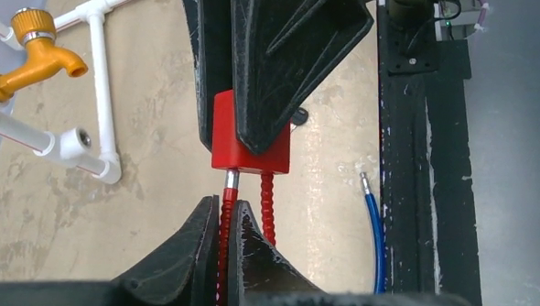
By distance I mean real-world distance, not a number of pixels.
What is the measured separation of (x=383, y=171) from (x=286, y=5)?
0.44 metres

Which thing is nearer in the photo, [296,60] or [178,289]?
[178,289]

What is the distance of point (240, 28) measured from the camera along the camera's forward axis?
0.476 ft

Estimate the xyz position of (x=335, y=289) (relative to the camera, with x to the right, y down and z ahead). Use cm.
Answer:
(8.5, 17.8, 52.4)

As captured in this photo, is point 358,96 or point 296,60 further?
point 358,96

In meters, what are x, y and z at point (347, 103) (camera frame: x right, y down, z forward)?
(0.117, -0.075, 0.606)

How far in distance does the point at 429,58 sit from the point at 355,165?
0.639 ft

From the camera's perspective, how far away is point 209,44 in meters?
0.17

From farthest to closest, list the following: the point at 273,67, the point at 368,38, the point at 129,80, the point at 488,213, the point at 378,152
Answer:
the point at 129,80 → the point at 368,38 → the point at 378,152 → the point at 488,213 → the point at 273,67

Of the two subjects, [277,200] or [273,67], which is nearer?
[273,67]

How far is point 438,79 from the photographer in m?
0.58

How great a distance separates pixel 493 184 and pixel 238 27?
1.587 feet

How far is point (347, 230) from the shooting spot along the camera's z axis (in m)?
0.55

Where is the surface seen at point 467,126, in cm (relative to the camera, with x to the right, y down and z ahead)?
(26.8, -3.6, 54.8)

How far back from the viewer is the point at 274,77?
0.494ft

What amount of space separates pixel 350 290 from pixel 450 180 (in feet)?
0.64

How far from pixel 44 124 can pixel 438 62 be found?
2.294 feet

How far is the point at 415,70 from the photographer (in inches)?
23.19

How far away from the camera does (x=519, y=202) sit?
1.654 ft

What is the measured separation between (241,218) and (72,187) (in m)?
0.64

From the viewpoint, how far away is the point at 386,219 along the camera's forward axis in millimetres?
535

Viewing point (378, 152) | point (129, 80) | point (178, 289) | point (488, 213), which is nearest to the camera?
point (178, 289)

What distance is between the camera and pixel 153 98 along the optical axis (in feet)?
2.26
